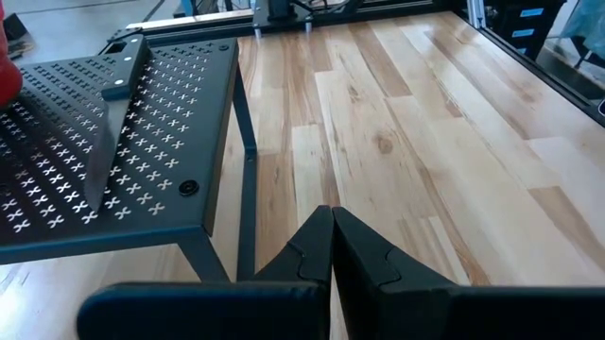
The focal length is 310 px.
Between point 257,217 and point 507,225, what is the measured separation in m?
0.23

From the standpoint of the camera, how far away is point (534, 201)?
0.28 m

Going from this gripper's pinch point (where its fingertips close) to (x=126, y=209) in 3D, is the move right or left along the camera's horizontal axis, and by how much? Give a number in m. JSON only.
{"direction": "left", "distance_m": 0.089}

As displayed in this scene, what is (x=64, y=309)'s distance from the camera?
252mm

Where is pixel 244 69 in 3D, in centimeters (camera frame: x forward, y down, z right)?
(54.6, -18.6, -10.8)

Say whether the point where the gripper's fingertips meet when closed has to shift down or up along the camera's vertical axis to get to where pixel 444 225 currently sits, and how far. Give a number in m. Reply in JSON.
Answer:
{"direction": "down", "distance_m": 0.027}

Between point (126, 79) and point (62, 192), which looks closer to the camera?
point (62, 192)

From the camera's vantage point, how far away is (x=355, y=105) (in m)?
0.43

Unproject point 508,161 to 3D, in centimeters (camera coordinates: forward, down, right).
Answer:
(32.3, -1.3, 21.6)

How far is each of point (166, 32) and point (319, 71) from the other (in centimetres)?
41.7

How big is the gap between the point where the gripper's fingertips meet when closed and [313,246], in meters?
0.04

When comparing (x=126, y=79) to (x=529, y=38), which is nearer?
(x=126, y=79)

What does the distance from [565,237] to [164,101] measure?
0.33 m

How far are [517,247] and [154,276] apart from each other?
1.012 ft

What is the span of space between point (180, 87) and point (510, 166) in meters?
0.32

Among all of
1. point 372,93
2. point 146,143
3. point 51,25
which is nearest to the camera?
point 146,143

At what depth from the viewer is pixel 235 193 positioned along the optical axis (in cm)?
32.9

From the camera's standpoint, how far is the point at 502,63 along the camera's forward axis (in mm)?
472

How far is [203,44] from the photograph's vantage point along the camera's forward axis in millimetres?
273

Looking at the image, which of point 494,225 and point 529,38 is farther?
point 529,38

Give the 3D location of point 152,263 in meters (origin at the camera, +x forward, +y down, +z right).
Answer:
(0.277, 0.081, -0.138)

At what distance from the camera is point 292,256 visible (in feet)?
0.23

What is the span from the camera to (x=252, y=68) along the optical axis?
54.6 cm

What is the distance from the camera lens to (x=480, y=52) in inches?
19.98

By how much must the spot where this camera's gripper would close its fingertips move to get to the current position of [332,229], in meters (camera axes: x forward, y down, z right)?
(-0.025, -0.004, -0.003)

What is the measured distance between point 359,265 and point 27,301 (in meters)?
0.33

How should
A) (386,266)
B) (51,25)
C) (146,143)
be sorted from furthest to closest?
(51,25) → (146,143) → (386,266)
